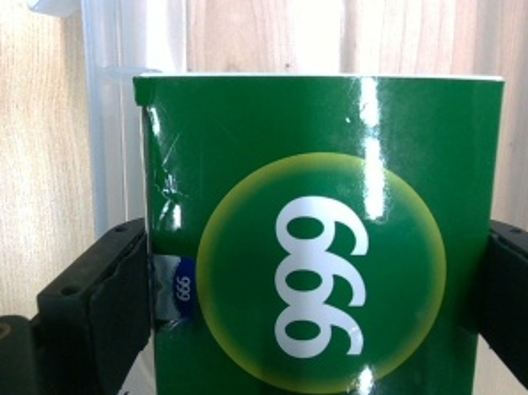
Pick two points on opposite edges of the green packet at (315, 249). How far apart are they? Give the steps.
Actual size ≈ 7.1 cm
Endpoints: (151, 249), (484, 249)
Size in pixels = 484 − 151 = 333 px
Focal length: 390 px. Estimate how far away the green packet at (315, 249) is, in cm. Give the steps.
Distance = focal length × actual size ÷ size in pixels = 390 × 7.1 ÷ 333 = 8.3 cm
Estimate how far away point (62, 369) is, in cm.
6.4
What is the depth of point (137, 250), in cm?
8.0
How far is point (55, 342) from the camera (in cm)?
6.3
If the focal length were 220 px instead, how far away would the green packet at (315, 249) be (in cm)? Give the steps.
Distance = focal length × actual size ÷ size in pixels = 220 × 7.1 ÷ 333 = 4.7 cm
